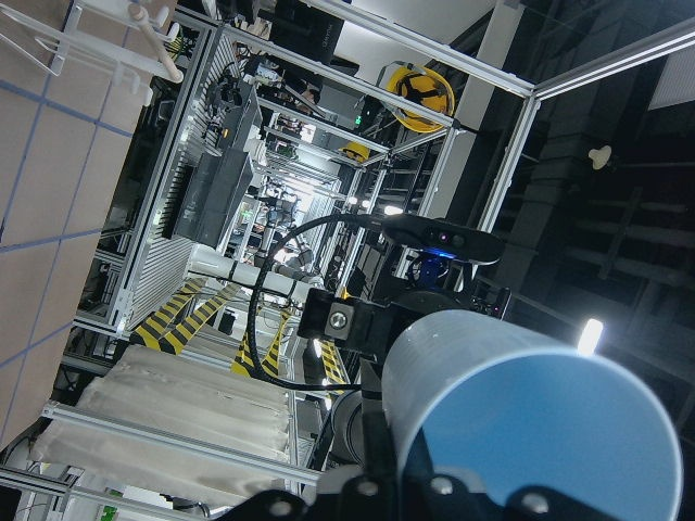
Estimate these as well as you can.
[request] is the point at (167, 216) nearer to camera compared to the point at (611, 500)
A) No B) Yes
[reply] A
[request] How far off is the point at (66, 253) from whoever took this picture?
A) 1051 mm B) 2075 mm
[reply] A
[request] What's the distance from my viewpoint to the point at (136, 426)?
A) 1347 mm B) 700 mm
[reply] A
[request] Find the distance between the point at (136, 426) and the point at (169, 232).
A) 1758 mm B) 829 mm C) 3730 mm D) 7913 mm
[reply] B
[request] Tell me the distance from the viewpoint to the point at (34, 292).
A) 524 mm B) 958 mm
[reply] B
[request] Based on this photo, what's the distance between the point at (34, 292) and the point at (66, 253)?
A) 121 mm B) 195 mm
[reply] A
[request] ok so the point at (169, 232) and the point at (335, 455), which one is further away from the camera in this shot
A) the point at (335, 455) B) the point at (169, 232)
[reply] B
